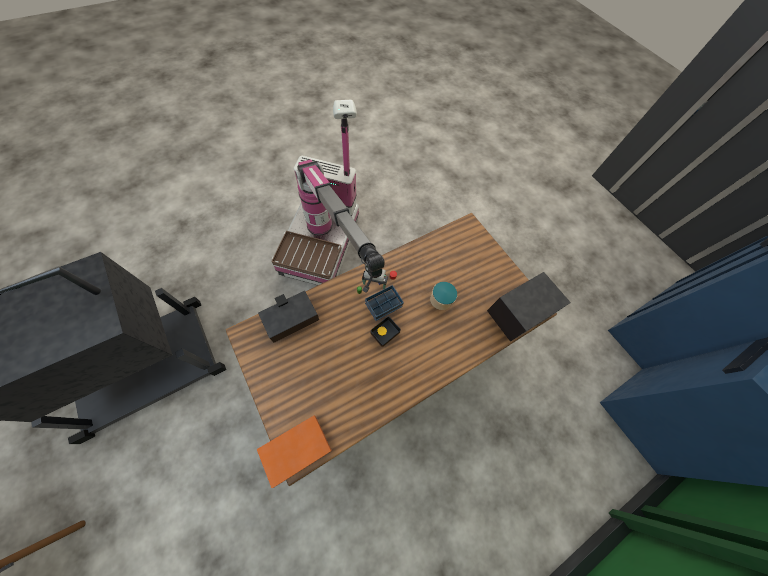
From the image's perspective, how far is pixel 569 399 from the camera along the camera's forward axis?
264.0 centimetres

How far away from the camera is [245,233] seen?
3131 mm

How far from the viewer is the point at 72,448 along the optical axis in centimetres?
227.2

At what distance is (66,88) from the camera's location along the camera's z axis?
3.848 meters

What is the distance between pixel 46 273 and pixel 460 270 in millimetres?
2205

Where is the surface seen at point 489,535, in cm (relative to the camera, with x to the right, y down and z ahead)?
(73.1, 171.6, 220.8)

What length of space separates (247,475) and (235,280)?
1590 mm

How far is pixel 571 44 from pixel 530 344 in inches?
200.61

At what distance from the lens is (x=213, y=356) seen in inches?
102.52

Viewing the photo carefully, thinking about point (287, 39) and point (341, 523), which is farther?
point (287, 39)

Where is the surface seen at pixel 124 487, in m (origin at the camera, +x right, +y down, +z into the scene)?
(-1.787, 1.374, 2.194)

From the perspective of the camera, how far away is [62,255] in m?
2.907

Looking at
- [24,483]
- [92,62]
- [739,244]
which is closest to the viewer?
[24,483]

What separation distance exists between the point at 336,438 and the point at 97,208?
3.353 meters

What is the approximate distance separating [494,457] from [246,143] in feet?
13.119

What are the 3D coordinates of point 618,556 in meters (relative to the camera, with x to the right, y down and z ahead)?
(1.502, 1.720, 2.040)

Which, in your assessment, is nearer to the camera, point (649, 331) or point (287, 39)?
point (649, 331)

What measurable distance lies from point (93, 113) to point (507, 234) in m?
4.902

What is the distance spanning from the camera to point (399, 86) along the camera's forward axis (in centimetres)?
426.8

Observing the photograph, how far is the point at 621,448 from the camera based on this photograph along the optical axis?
2503 mm

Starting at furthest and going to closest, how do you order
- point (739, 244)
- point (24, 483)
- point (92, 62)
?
point (92, 62) → point (739, 244) → point (24, 483)

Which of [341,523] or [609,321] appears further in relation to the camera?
[609,321]

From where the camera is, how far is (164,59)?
420.0 cm
